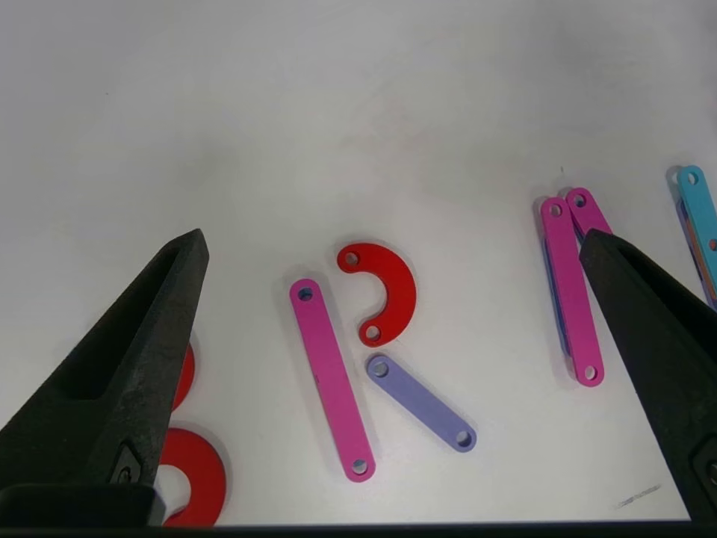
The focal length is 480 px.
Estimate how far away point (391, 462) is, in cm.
31.1
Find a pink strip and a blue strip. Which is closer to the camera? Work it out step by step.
Pink strip: at (330, 376), depth ≈ 30.3 cm
Blue strip: at (695, 193), depth ≈ 34.7 cm
Comparison: 30.3 < 34.7
Closer to the camera: pink strip
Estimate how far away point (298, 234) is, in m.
0.319
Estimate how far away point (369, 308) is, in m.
0.320
